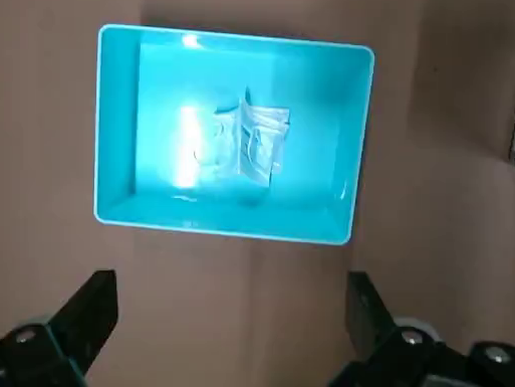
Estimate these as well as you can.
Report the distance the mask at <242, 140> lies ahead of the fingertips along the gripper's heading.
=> around 41 centimeters
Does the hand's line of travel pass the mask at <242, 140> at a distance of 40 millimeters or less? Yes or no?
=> yes
